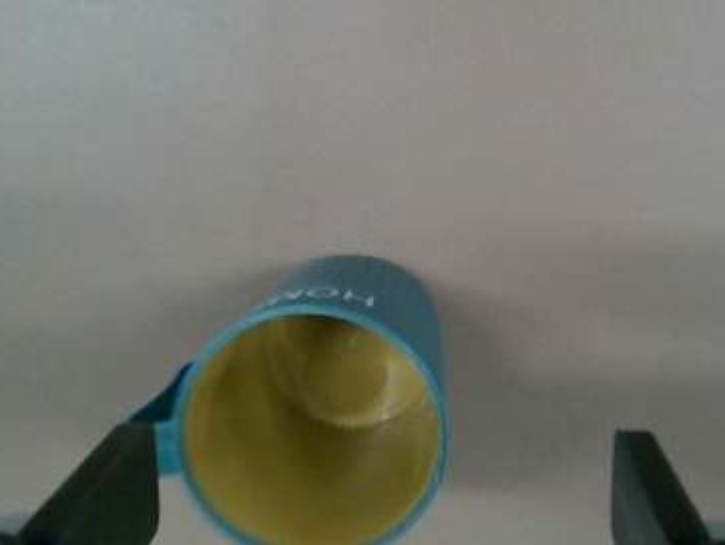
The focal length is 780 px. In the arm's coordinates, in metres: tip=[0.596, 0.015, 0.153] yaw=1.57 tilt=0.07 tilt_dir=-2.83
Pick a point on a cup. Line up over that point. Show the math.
Cup: at (302, 431)
Going straight down, the gripper lands at: (412, 337)
Offset right in the picture ≈ -0.049 m
Offset up in the picture ≈ -0.056 m
Picture right, in the arm's axes = (cos(yaw), sin(yaw)) = (cos(1.57), sin(1.57)) = (0.001, 1.000)
Picture up, in the arm's axes = (-sin(yaw), cos(yaw)) = (-1.000, 0.001)
Move = offset right × picture right + offset up × picture up = -0.049 × (0.001, 1.000) + (-0.056) × (-1.000, 0.001) = (0.056, -0.049) m
Goal = tip + move = (0.596, 0.015) + (0.056, -0.049) = (0.652, -0.034) m
Distance to move = √(0.056² + (-0.049)²) = 0.074 m
Lined up to begin with (within 0.02 m)? 0.074 ≥ 0.02, so no
